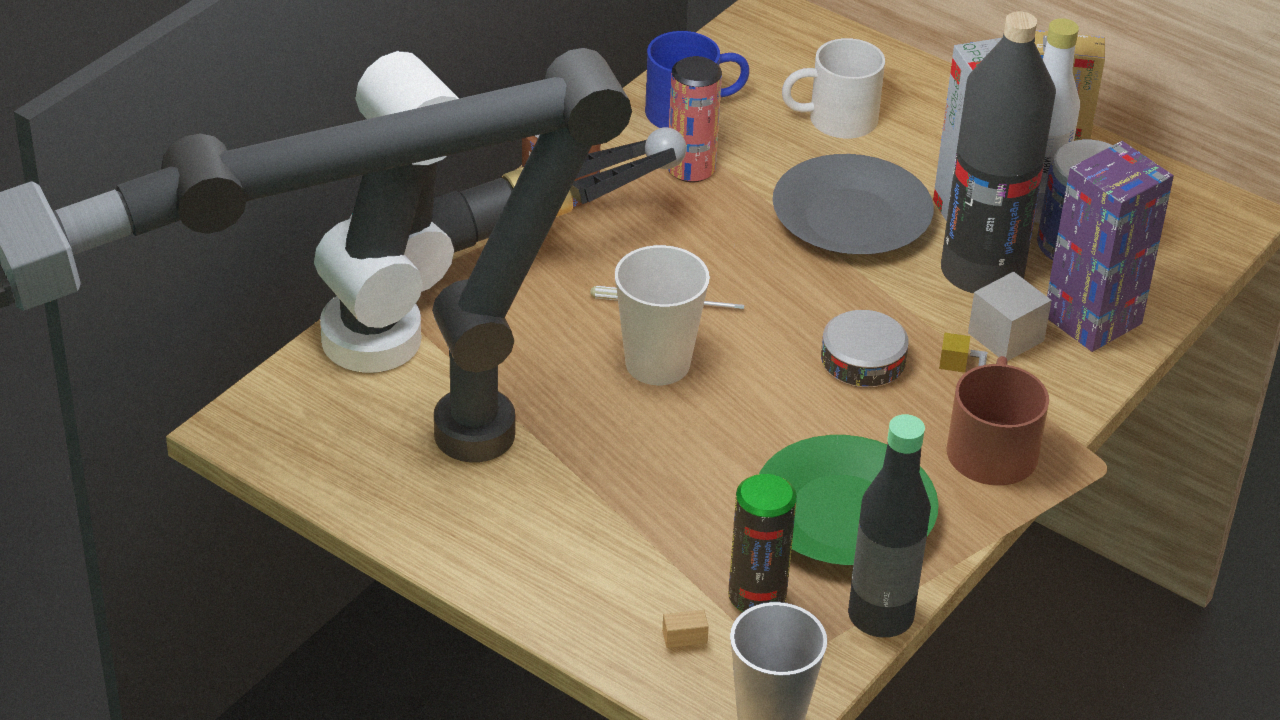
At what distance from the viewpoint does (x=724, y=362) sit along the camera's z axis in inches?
101.78

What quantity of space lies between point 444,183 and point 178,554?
511 millimetres

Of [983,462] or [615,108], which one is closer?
[615,108]

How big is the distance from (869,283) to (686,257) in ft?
0.802

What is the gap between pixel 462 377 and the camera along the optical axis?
2414 millimetres

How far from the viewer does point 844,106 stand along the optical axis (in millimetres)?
2839

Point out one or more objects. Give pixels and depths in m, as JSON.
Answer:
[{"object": "plate", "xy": [853, 203], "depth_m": 2.775}, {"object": "can", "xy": [696, 115], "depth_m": 2.735}]

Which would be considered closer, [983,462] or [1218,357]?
[983,462]

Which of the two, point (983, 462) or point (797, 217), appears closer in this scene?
point (983, 462)

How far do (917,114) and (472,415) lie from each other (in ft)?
2.410

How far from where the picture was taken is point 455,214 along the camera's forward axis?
8.462 ft

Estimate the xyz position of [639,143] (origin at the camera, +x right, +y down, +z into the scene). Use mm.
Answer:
(-1, -224, 2683)

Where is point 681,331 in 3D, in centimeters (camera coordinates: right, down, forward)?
(4.0, -2.8, 250.5)

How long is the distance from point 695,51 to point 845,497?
65.8cm

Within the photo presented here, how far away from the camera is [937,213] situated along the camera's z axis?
9.101 feet

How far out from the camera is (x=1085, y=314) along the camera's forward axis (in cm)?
259.8

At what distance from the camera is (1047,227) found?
2698 millimetres

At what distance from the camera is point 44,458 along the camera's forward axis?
333.4 centimetres
